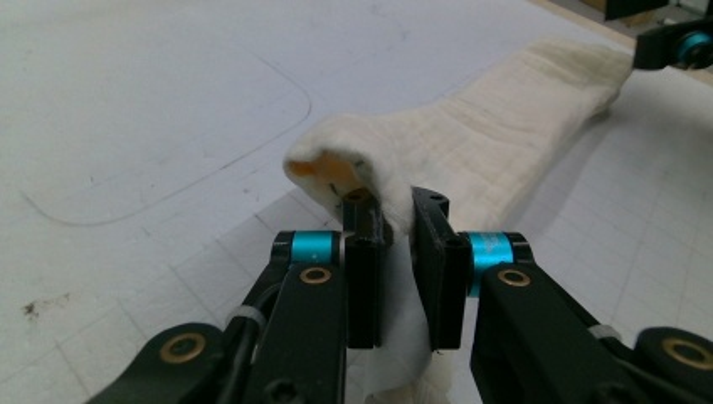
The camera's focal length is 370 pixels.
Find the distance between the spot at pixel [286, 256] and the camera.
83 millimetres

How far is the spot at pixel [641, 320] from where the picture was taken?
164 millimetres

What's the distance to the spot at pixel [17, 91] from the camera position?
187 millimetres

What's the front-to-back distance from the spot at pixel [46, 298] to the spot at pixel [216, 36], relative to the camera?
125 millimetres

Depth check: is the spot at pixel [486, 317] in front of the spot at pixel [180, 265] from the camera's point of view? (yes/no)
yes

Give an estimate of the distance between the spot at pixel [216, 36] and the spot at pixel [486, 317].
260 millimetres

